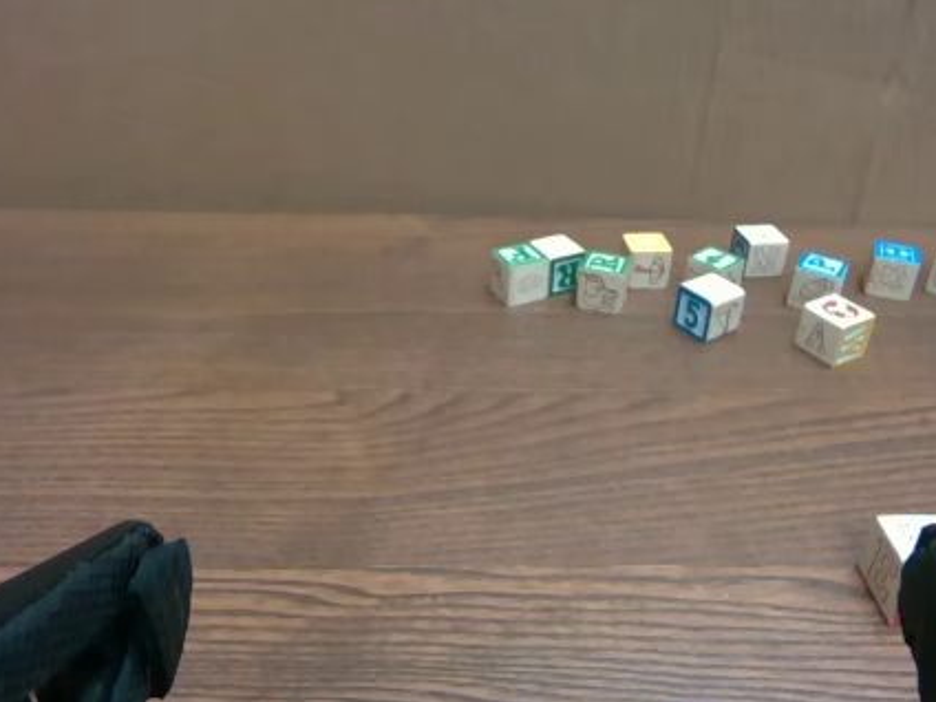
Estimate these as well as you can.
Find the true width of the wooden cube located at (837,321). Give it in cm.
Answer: 4.3
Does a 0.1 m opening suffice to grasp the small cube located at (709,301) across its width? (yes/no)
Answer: Yes
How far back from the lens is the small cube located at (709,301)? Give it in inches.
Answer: 17.6
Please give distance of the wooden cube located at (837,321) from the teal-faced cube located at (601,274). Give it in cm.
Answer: 14.7
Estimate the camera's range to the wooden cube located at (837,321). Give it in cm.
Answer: 42.9
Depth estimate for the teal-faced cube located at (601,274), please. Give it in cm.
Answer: 47.5
